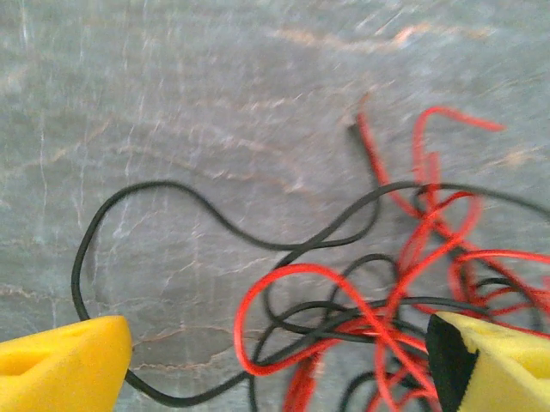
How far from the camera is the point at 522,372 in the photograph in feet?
0.20

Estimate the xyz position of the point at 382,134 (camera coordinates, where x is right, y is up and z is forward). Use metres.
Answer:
(0.070, 0.045, 0.210)

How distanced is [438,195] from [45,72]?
0.23 metres

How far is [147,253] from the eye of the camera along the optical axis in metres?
0.16

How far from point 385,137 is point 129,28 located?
6.45 inches

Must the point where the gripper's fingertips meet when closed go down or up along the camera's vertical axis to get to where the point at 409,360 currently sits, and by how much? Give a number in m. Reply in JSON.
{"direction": "down", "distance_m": 0.038}

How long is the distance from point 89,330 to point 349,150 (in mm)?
163

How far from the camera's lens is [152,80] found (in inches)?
7.32

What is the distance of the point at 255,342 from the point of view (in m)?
0.16

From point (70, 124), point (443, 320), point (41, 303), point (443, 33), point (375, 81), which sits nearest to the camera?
point (443, 320)

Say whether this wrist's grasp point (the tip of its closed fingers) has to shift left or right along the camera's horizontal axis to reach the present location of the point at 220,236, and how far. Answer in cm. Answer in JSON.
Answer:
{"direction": "left", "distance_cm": 2.7}

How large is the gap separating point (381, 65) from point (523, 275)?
0.526ft

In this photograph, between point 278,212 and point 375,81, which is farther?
point 375,81

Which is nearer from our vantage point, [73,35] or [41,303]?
[41,303]

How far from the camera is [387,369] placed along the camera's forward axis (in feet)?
0.57

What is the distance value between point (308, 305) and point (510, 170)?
0.17 metres

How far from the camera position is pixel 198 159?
18.0cm

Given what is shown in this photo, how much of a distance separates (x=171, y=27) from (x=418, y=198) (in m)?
0.18

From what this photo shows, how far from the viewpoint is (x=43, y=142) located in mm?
165

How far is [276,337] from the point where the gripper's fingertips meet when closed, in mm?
78

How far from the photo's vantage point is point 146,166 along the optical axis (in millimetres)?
173

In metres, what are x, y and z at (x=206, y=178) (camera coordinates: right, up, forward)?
(-0.034, 0.015, 0.179)

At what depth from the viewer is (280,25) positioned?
21.4cm

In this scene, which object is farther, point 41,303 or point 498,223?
point 498,223

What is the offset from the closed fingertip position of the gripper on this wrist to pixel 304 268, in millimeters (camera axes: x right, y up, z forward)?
(16, 4, 77)

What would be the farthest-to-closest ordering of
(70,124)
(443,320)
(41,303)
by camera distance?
1. (70,124)
2. (41,303)
3. (443,320)

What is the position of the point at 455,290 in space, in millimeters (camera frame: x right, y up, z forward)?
(105, -48, 192)
